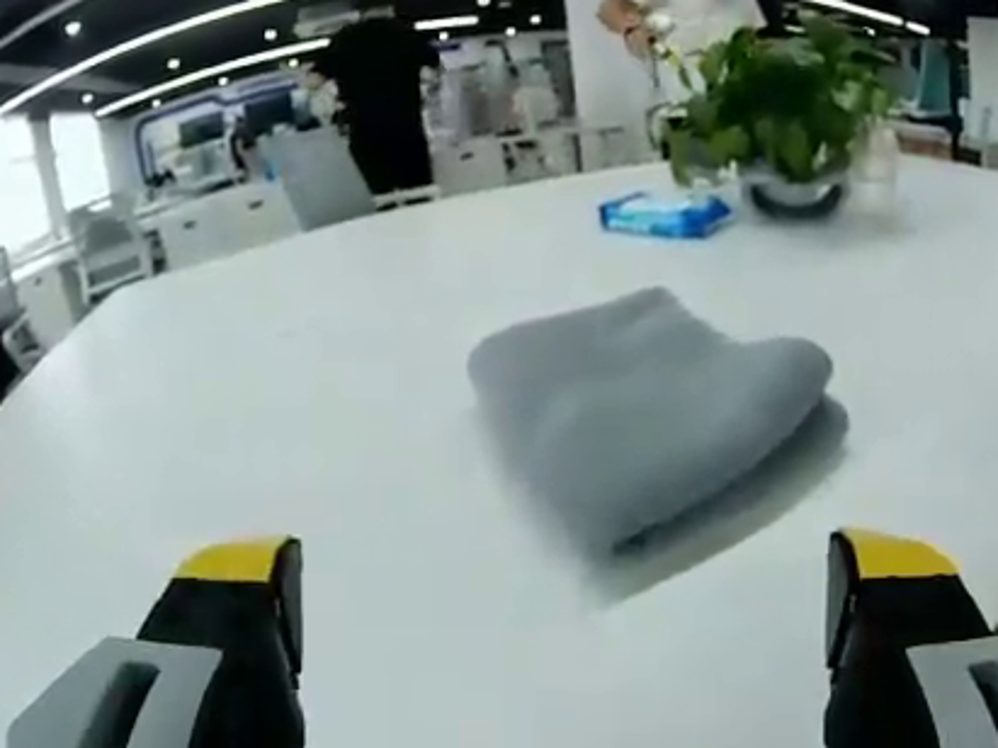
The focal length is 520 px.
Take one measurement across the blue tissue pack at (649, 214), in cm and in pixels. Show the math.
Actual span ≈ 18.2 cm
Opposite edges: (600, 213), (729, 217)
Span in pixels = √((729 − 600)² + (217 − 213)²) = 129 px
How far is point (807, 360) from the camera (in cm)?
25.9
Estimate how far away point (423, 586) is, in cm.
20.8
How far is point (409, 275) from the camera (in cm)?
63.0
